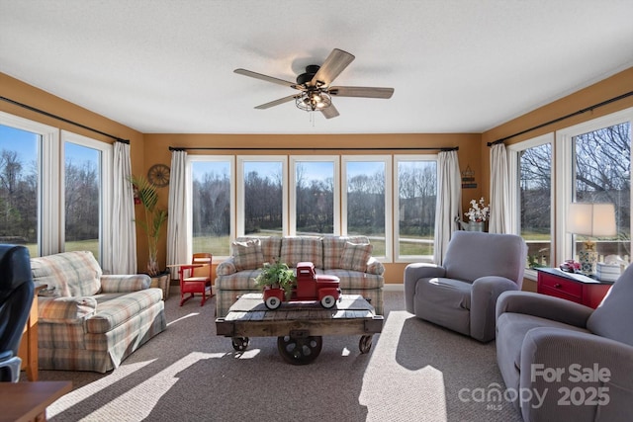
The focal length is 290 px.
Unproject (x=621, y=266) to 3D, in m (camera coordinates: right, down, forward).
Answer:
(2.92, 0.53, 2.74)

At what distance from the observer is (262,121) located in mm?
4090

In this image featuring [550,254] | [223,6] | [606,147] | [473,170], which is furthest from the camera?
[473,170]

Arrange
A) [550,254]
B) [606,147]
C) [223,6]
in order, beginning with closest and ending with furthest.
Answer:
[223,6] → [606,147] → [550,254]

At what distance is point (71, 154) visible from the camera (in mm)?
3572

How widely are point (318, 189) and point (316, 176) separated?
0.22m

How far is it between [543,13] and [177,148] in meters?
4.67

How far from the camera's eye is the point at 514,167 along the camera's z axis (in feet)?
13.6

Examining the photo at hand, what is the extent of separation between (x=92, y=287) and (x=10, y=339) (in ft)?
5.73

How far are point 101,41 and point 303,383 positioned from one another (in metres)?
3.04

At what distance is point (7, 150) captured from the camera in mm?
2836

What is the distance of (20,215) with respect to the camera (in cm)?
293

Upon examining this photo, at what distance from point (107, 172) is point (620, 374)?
17.6 ft

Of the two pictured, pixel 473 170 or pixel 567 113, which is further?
pixel 473 170

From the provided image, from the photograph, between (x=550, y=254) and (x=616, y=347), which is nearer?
(x=616, y=347)

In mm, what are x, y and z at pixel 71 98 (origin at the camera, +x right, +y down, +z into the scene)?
(-2805, -1292, 3285)

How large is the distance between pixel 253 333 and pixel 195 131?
3.61m

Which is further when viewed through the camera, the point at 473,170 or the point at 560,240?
the point at 473,170

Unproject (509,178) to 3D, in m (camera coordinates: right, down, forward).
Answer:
(2.79, -0.47, 4.14)

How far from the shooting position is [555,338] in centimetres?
157

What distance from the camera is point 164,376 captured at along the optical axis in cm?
235

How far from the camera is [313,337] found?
2.53 meters

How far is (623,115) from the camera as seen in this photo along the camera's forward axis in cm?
263
